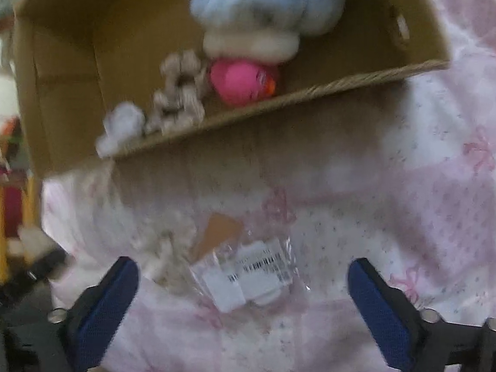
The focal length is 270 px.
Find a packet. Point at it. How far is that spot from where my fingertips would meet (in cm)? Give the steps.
Where the fingertips would meet: at (246, 259), depth ≈ 12.9 cm
Packet: at (250, 270), depth ≈ 15.6 cm
Forward = object depth - fingertip depth = 15.6 - 12.9 = 2.7 cm
Right of the fingertips ≈ 0.3 cm
Down from the fingertips ≈ 1.5 cm
Straight-line distance = sqrt(forward^2 + right^2 + down^2) = sqrt(2.7^2 + 0.3^2 + 1.5^2) = 3.1 cm
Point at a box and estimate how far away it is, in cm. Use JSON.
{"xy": [290, 98], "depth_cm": 8.8}
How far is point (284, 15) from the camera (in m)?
0.114
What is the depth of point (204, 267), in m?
0.164
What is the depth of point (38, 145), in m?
0.180
